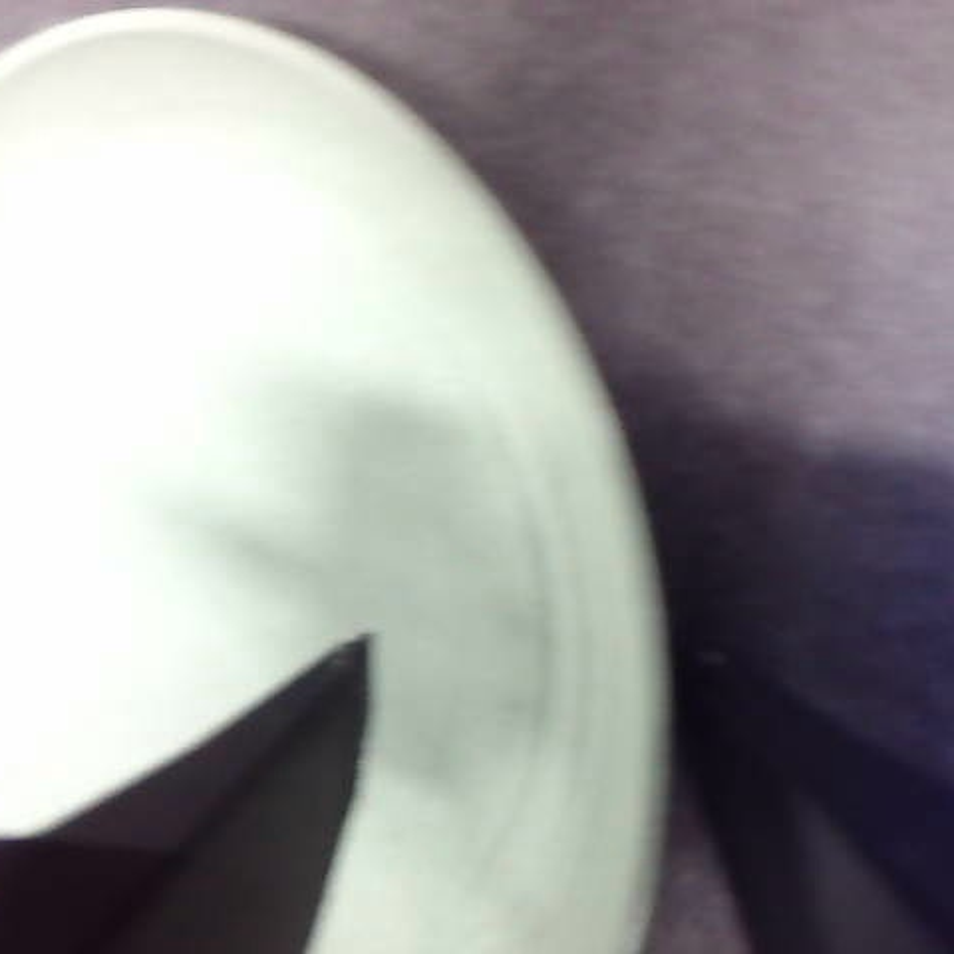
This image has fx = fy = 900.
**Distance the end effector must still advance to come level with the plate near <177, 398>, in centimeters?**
5.2

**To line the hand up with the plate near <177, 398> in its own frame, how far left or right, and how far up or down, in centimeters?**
left: 6.4; up: 2.7

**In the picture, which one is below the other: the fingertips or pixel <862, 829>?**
pixel <862, 829>

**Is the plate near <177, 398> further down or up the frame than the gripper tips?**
up

